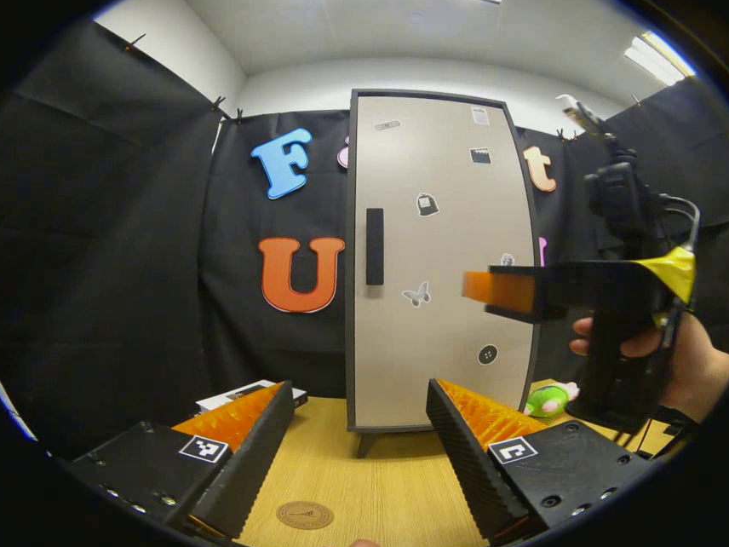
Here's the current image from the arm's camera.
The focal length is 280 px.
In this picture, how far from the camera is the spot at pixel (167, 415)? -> 650 millimeters
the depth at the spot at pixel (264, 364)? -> 866 millimeters
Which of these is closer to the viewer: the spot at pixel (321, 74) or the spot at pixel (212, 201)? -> the spot at pixel (212, 201)
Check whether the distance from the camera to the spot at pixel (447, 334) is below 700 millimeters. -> yes
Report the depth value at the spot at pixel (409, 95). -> 501 millimeters
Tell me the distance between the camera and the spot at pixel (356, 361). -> 477 millimeters
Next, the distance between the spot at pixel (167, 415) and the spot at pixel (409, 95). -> 1330 millimeters
